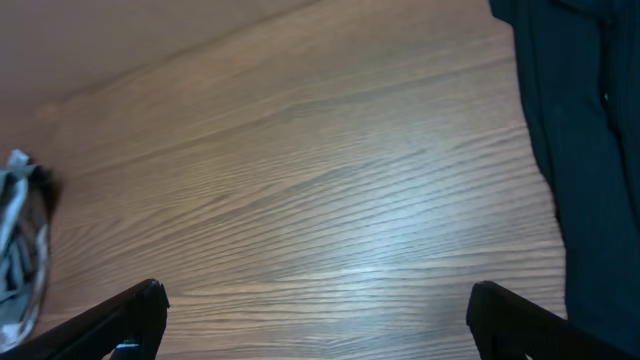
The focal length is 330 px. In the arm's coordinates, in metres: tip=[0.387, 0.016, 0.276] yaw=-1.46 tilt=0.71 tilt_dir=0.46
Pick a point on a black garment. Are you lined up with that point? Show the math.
Black garment: at (563, 48)
Where the gripper would land if it went straight down: (390, 266)
Error right in the image ≈ 0.186 m
Error up in the image ≈ 0.220 m
Image right, in the arm's axes = (cos(yaw), sin(yaw)) = (cos(-1.46), sin(-1.46)) = (0.111, -0.994)
Image up, in the arm's axes = (-sin(yaw), cos(yaw)) = (0.994, 0.111)
Move = error right × image right + error up × image up = 0.186 × (0.111, -0.994) + 0.220 × (0.994, 0.111) = (0.239, -0.160) m
Goal = tip + move = (0.387, 0.016) + (0.239, -0.160) = (0.626, -0.144) m
Distance to move = √(0.239² + (-0.160)²) = 0.288 m
Lined up (within 0.02 m)? 0.288 ≥ 0.02, so no
